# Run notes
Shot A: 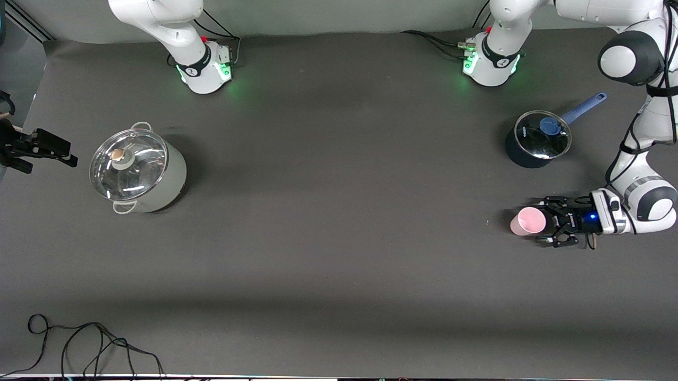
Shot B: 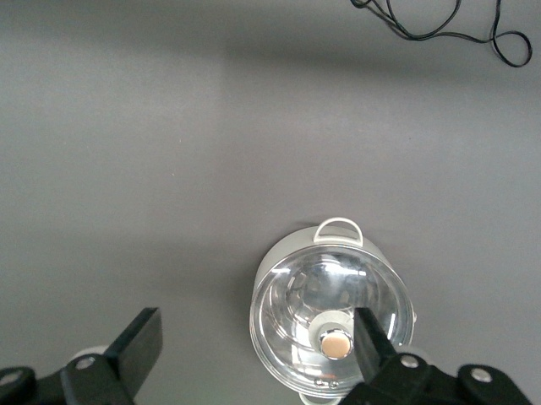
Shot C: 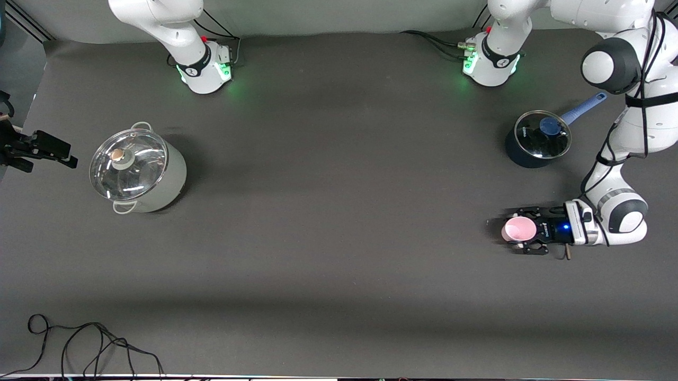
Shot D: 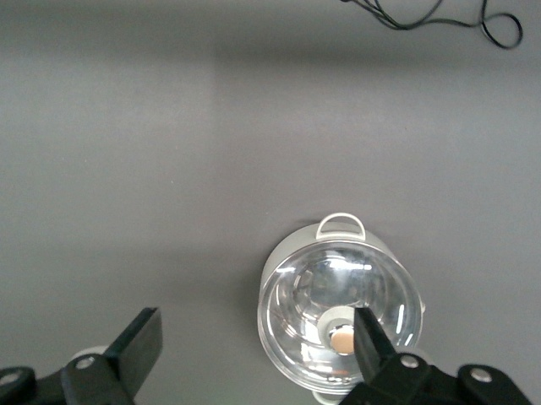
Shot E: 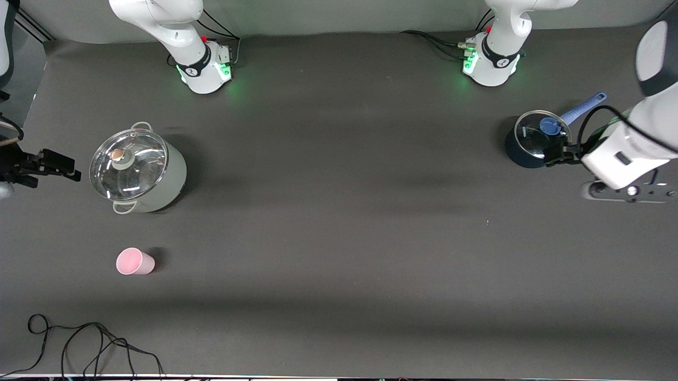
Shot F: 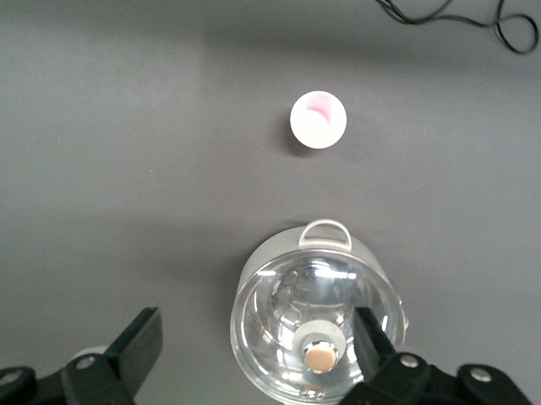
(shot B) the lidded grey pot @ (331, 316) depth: 44 centimeters
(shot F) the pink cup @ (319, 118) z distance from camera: 52 centimeters
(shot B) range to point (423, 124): 56 centimeters
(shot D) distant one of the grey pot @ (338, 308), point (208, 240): Point (208, 240)
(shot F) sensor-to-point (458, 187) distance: 54 centimeters
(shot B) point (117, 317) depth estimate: 63 centimeters
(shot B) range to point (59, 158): 59 centimeters
